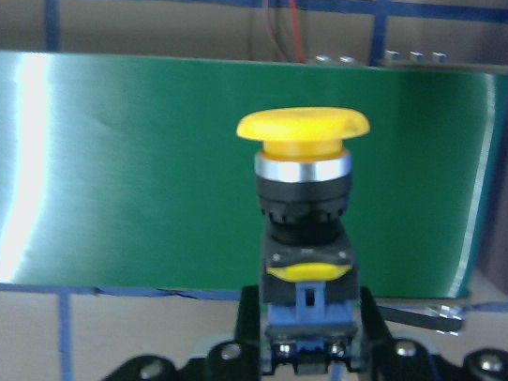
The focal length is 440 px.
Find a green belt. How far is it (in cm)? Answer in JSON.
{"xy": [112, 175], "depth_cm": 26.8}
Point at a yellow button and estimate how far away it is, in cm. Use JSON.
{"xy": [302, 126], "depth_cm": 12.4}
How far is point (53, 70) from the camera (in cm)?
25.3
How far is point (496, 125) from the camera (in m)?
0.266
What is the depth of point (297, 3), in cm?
31.2
